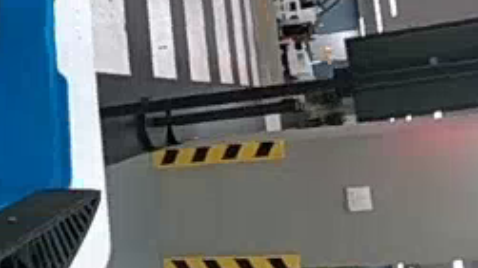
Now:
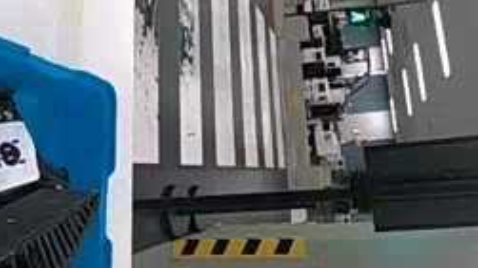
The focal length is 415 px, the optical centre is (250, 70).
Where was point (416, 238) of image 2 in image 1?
[393, 132]
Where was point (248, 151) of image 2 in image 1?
[222, 66]
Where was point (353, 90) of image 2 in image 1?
[324, 9]
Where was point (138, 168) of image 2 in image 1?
[105, 78]
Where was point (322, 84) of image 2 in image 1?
[294, 3]
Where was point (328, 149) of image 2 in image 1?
[301, 68]
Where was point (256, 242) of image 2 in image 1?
[236, 147]
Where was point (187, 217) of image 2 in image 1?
[164, 128]
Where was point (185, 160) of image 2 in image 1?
[158, 73]
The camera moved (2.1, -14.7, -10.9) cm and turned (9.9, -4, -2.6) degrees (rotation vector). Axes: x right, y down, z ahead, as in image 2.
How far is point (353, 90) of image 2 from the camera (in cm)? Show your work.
In image 1: (324, 9)
Lens distortion: small
Without the rotation = (324, 9) rotated by (-9.9, 4, 2.6) degrees = (355, 85)
Shift in y = 85 - 90 = -5 px, too small to triangulate
Depth by eye ≈ 970.6 cm
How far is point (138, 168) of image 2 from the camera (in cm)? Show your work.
In image 1: (105, 78)
Lens distortion: small
Without the rotation = (105, 78) rotated by (-9.9, 4, 2.6) degrees = (133, 144)
Shift in y = 144 - 168 = -24 px
Pixels from centre = 144 - 70 = 74 px
Depth = (focal length × move down - pixels from centre × move ahead) / shift = (415 × (-14.7) - 74 × (-10.9)) / (-24) = (-6100.5 - (-806.6)) / (-24) = -5293.9 / (-24) = 220.6 cm
